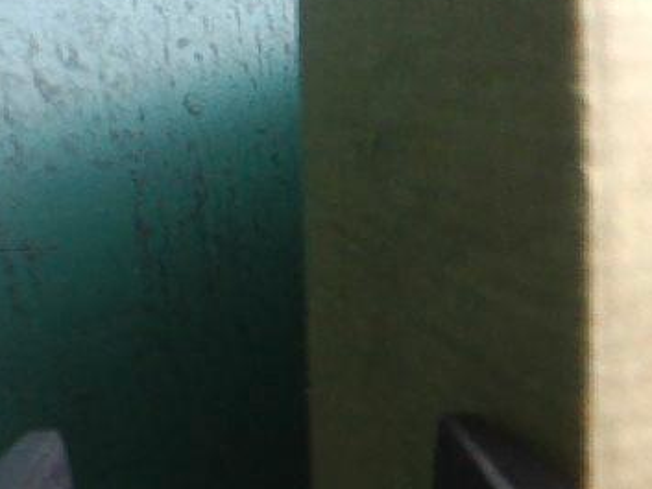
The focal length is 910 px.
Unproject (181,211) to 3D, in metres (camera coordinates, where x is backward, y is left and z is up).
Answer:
(-0.331, 0.053, 0.012)

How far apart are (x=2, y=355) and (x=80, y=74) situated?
10.1 centimetres

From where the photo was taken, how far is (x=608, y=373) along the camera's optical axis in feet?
0.333

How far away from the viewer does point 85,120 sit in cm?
31.2

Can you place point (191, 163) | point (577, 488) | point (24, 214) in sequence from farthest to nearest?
point (191, 163) > point (24, 214) > point (577, 488)

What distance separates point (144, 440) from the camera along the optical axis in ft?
1.011

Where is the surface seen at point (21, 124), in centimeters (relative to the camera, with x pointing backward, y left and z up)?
(-29.7, 10.1, 4.0)

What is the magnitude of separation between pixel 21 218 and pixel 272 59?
12.9 centimetres

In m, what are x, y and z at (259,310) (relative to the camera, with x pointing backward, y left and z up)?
(-0.347, 0.025, -0.025)

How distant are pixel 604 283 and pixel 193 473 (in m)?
0.243

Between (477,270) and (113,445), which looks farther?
(113,445)

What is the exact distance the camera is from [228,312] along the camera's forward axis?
338mm

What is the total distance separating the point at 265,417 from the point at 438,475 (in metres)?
0.232

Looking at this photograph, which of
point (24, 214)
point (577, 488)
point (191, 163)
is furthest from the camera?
point (191, 163)

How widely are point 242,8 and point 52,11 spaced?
0.082 metres

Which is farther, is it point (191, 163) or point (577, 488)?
point (191, 163)

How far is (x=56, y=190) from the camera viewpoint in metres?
0.301

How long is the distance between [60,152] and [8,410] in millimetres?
88

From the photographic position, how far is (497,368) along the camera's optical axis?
11.5 cm

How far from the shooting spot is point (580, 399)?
0.334 feet

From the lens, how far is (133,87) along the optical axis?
326mm

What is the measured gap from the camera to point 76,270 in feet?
0.989

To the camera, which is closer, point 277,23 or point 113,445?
point 113,445
